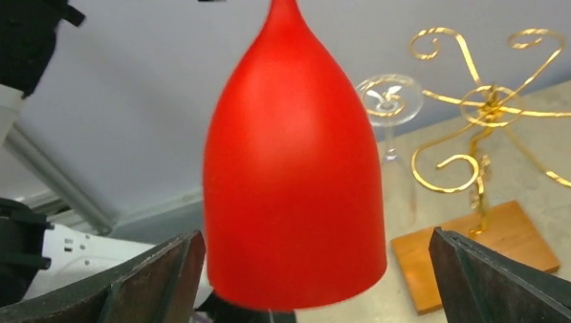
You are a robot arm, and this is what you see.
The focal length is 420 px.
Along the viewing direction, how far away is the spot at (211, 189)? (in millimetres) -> The depth at the spot at (211, 189) is 170 mm.
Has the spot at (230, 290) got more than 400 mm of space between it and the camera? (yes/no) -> No
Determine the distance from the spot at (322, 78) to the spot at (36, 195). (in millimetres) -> The spot at (322, 78) and the spot at (36, 195) are 846 mm apart.
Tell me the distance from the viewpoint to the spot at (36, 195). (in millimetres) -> In this image, the depth of the spot at (36, 195) is roughly 845 mm.
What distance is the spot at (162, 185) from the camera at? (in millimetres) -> The estimated depth of the spot at (162, 185) from the camera is 850 mm.
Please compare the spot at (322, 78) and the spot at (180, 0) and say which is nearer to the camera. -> Of the spot at (322, 78) and the spot at (180, 0), the camera is closer to the spot at (322, 78).
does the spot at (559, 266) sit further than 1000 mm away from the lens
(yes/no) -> No
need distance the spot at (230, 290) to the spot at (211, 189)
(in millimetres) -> distance from the spot at (230, 290) to the spot at (211, 189) is roughly 41 mm
